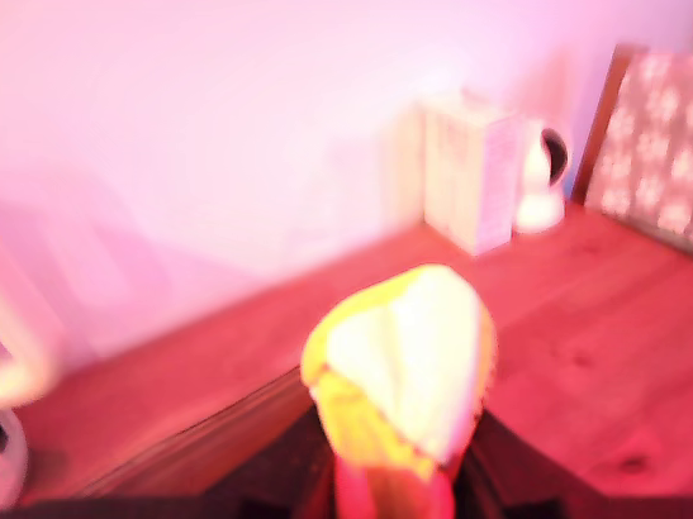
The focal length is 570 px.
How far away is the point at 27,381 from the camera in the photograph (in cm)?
31.0

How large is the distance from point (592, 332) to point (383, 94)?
26.9 centimetres

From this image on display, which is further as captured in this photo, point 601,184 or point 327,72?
point 601,184

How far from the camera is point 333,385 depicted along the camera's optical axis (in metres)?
0.092

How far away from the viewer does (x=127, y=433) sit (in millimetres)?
412

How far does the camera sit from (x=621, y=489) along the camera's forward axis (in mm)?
359

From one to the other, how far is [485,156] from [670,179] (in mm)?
218

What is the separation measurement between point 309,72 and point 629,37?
387 millimetres

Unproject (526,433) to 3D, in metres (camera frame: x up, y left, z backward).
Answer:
(-0.121, -0.125, -0.392)

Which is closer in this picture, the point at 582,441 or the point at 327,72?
the point at 582,441

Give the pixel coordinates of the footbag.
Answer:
(403,370)

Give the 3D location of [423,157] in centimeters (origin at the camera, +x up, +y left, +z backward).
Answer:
(10.4, -7.9, -57.7)

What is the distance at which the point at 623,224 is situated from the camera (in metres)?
0.561

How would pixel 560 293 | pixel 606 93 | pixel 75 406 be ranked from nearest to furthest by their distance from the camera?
pixel 75 406
pixel 560 293
pixel 606 93

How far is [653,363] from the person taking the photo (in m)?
0.430

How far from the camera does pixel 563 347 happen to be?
44.7cm

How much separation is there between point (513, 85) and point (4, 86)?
0.440 metres

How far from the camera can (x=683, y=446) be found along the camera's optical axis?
0.377m
